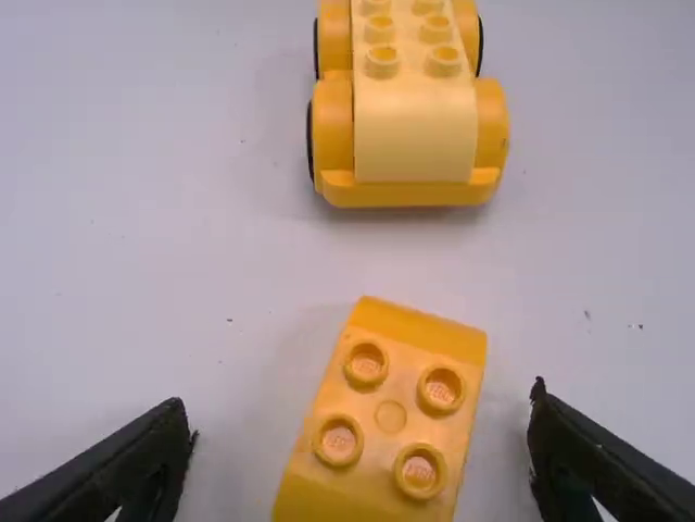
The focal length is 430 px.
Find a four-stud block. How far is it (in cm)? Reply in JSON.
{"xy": [404, 405], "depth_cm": 8.4}
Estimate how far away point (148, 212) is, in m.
0.140
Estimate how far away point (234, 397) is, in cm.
10.7
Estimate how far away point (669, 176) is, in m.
0.145
